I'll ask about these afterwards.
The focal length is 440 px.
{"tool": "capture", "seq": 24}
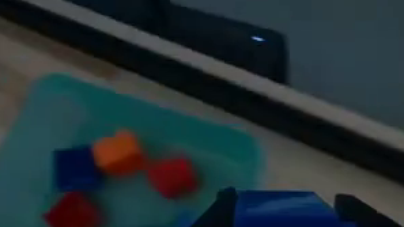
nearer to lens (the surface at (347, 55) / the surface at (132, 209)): surface at (132, 209)
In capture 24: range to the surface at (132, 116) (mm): 358
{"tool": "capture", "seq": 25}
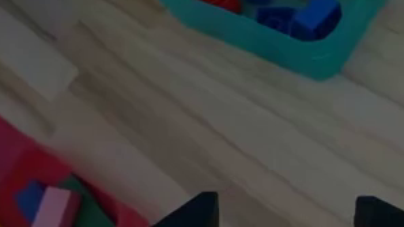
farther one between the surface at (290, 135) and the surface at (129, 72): surface at (129, 72)
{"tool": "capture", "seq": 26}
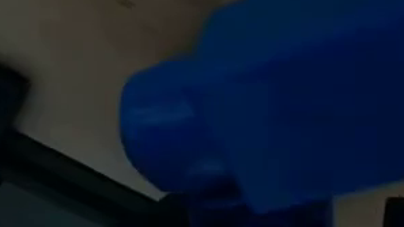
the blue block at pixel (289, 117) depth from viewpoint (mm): 69
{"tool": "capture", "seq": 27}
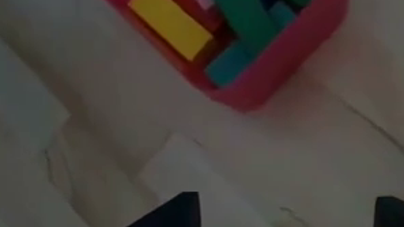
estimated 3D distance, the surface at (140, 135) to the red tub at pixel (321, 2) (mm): 160
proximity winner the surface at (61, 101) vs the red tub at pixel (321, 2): red tub at pixel (321, 2)
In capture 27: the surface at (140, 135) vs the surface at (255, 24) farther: surface at (140, 135)
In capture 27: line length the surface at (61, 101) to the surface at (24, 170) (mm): 61
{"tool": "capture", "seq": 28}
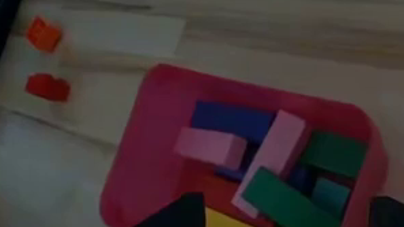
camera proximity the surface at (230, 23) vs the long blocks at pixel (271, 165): long blocks at pixel (271, 165)
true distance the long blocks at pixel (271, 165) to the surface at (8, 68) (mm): 437
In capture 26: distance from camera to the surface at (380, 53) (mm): 60
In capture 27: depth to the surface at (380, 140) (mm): 268
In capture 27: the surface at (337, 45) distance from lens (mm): 296
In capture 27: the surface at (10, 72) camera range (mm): 392
